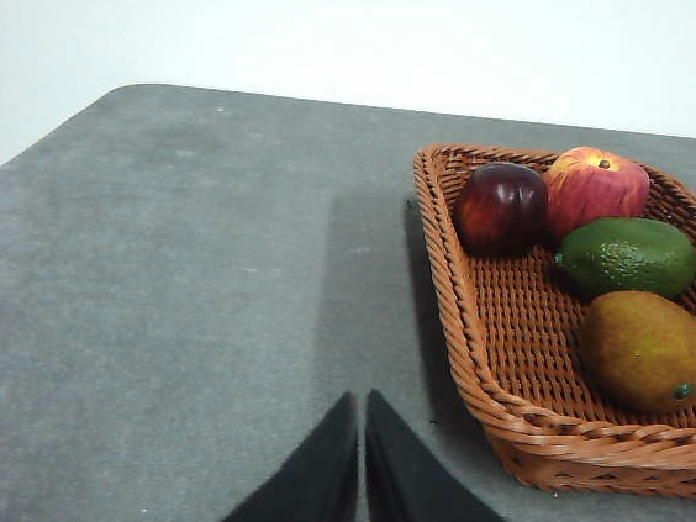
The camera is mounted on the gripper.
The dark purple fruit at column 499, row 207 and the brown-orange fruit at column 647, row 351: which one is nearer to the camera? the brown-orange fruit
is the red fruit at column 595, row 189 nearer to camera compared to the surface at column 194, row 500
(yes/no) no
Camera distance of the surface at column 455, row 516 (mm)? 74 mm
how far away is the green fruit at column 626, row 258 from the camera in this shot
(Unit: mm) 323 mm
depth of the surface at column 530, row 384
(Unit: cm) 28.5 cm
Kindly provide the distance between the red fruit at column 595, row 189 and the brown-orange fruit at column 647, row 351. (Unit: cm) 14.5 cm
